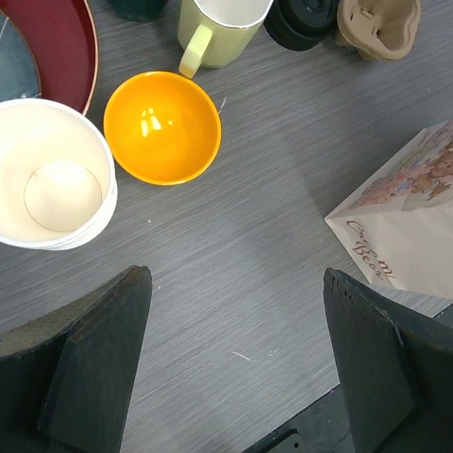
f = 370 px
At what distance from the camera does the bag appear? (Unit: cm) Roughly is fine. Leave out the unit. 30
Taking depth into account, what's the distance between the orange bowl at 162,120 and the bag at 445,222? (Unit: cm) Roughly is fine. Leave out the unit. 29
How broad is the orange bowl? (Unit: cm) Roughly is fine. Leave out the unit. 11
